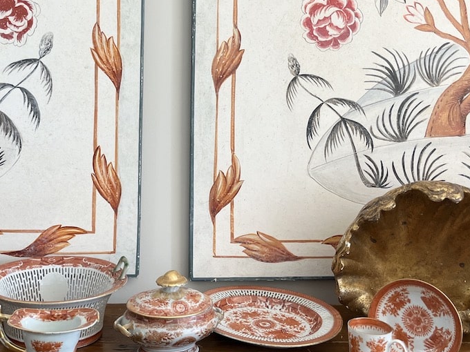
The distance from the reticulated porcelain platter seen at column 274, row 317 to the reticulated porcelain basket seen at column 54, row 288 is 0.35 metres.
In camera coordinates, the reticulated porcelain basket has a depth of 1.45 metres.
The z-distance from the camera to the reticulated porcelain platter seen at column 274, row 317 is 1.43 metres.
